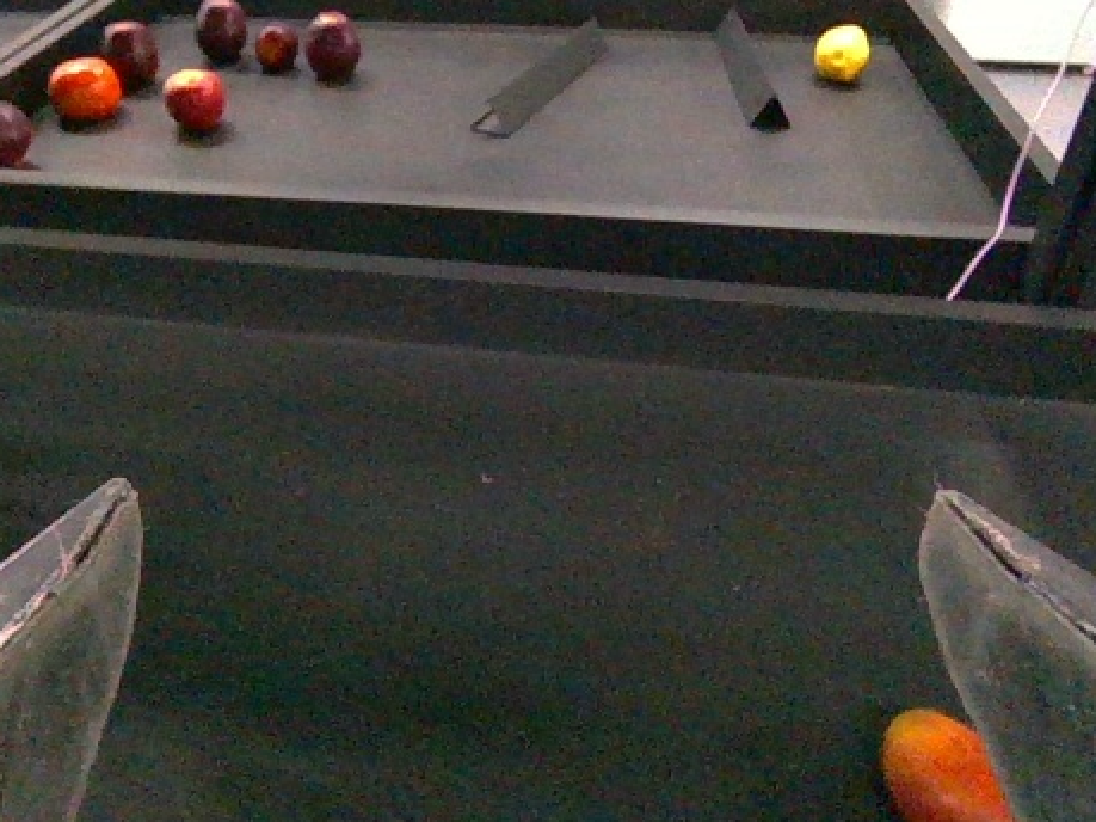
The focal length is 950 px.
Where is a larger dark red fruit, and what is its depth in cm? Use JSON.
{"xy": [220, 15], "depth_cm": 135.6}
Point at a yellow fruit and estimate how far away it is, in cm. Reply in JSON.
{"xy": [841, 56], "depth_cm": 125.4}
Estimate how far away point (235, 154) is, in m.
1.14
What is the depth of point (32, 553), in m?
0.08
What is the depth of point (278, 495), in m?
0.68
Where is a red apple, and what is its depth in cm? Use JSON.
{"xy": [194, 91], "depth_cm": 118.1}
